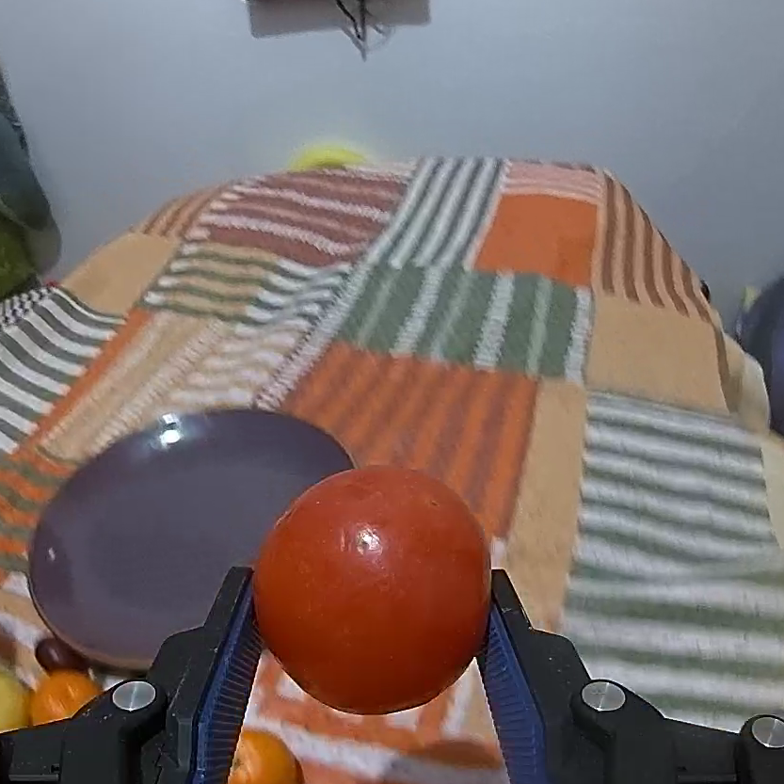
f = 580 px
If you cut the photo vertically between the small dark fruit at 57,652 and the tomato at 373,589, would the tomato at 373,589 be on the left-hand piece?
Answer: No
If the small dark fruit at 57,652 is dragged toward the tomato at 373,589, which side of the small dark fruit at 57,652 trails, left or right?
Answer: Left
